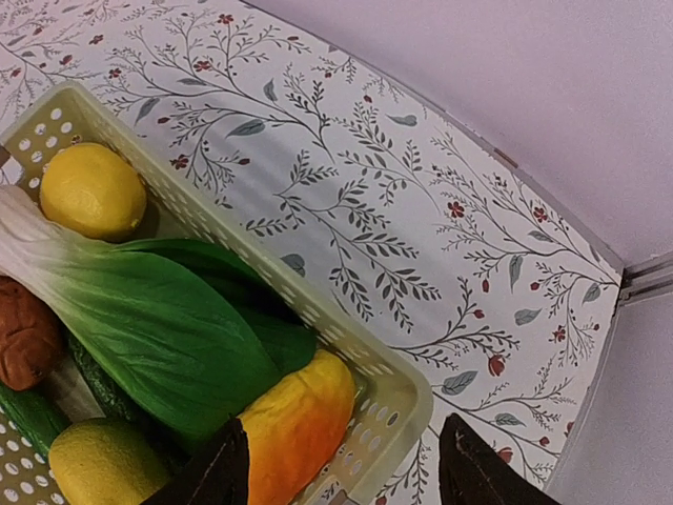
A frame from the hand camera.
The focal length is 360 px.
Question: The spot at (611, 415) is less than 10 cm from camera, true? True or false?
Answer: false

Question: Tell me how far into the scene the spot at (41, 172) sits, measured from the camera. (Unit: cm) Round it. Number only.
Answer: 19

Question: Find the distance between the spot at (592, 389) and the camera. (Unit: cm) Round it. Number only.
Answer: 26

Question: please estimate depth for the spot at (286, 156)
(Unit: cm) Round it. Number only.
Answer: 27

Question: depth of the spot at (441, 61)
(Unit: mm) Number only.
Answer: 283

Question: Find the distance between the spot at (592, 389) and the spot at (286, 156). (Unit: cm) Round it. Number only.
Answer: 35

